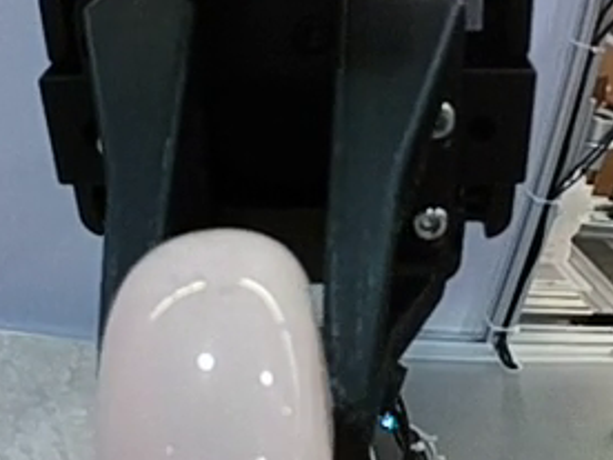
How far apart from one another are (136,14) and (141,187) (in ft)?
0.122

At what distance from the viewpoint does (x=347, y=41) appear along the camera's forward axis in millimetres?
117

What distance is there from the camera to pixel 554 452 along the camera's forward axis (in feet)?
2.462

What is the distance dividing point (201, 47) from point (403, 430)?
0.660 m

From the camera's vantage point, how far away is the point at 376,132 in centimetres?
10.7

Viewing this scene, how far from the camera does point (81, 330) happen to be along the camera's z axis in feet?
2.806

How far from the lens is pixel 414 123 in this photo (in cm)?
10.8

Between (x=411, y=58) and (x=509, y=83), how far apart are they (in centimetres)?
4.6

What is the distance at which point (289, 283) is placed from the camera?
70 millimetres

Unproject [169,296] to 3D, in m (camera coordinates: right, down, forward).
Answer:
(-0.012, 0.006, 0.064)

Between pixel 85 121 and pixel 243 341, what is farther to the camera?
pixel 85 121

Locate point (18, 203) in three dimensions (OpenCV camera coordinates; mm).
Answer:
(-307, -24, 770)

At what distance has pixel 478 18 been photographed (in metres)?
0.145

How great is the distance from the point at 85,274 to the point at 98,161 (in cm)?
69.0

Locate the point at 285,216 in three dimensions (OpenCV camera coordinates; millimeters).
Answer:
(-4, -3, 157)

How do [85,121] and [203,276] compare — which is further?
[85,121]

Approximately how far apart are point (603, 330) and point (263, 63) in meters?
0.981

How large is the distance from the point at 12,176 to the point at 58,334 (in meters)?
0.205

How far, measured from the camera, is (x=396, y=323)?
0.132m

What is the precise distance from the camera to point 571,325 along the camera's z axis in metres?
1.004
